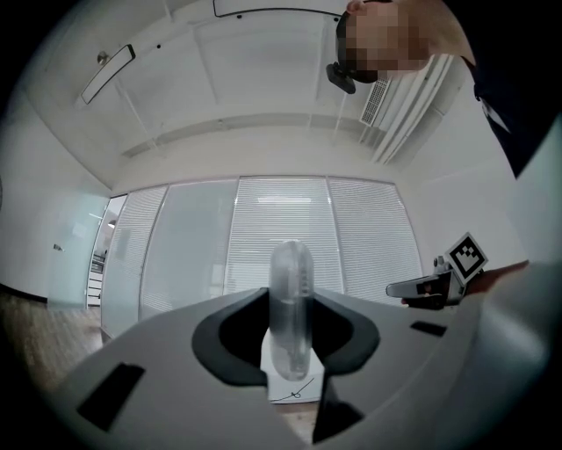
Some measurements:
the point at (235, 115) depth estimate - 1.573 m
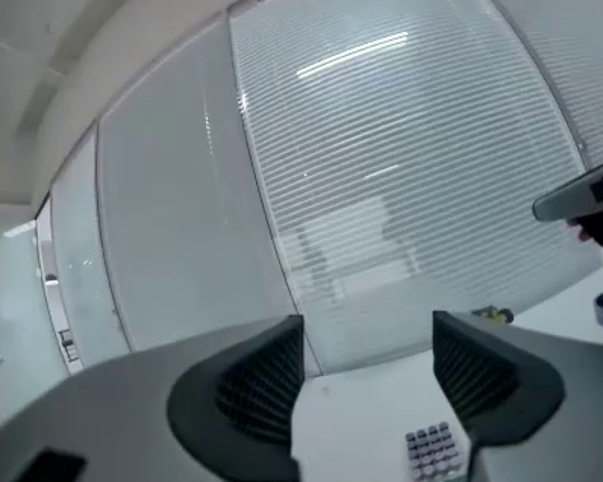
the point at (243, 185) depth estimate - 0.778 m
